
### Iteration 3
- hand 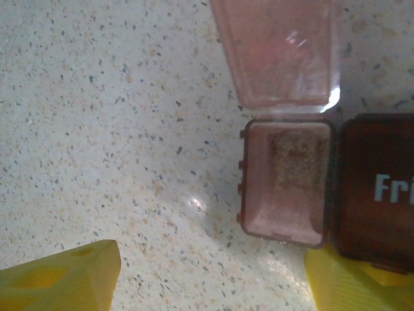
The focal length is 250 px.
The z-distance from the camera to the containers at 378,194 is 7.0 cm.
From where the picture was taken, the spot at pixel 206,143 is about 11.4 cm away.

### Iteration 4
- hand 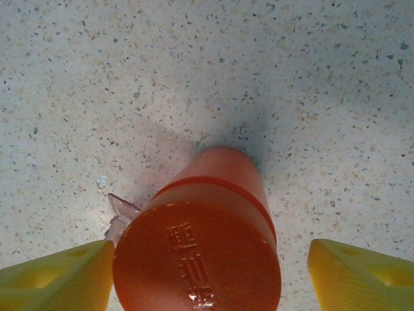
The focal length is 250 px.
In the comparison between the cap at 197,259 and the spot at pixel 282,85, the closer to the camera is the cap at 197,259.
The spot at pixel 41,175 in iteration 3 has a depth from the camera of 17.8 cm.
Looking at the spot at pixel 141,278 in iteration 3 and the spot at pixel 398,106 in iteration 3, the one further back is the spot at pixel 141,278 in iteration 3.
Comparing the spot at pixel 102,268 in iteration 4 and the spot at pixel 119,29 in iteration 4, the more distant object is the spot at pixel 119,29 in iteration 4.
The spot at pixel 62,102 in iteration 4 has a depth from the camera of 18.4 cm.
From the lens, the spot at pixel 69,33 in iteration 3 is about 15.2 cm away.
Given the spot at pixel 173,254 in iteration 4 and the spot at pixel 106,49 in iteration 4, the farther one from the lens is the spot at pixel 106,49 in iteration 4.
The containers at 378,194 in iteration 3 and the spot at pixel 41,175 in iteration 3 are 19.7 cm apart.
